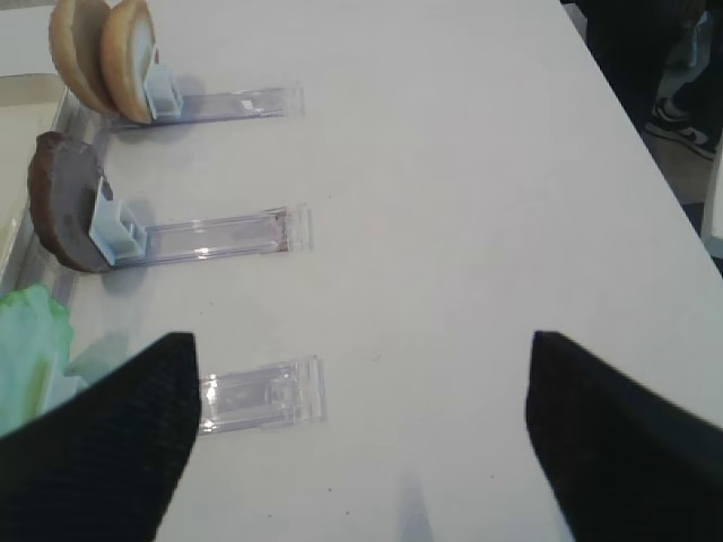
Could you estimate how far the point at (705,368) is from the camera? Looks like 13.2 inches.
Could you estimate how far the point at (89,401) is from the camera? Looks like 3.5 inches.
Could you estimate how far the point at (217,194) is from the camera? Looks like 16.9 inches.
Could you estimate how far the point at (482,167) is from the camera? Looks like 17.3 inches.
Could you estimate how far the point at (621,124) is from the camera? Looks like 18.3 inches.
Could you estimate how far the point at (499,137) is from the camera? Looks like 18.1 inches.
